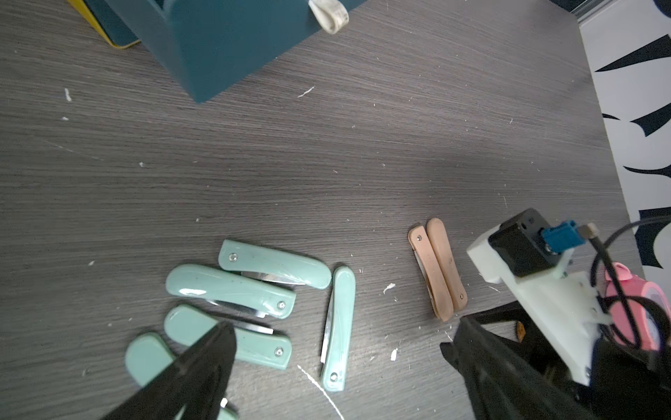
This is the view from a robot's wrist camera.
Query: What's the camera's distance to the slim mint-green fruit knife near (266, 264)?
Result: approximately 20.0 cm
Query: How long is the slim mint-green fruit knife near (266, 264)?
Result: approximately 9.7 cm
